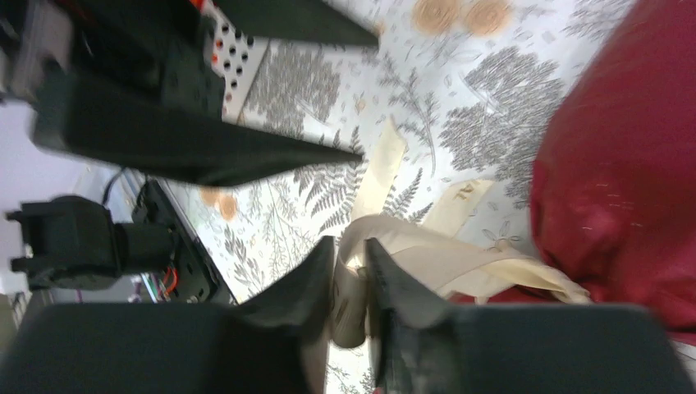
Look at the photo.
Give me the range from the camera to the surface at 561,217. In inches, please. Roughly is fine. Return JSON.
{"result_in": 7}
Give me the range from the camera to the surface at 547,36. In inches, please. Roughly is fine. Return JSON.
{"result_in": 9}
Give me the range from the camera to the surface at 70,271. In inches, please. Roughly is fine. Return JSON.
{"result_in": 13}
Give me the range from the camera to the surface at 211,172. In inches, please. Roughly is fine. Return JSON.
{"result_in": 6}
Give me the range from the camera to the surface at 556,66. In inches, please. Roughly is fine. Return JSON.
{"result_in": 9}
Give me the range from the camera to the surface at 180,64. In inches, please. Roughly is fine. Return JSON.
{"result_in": 6}
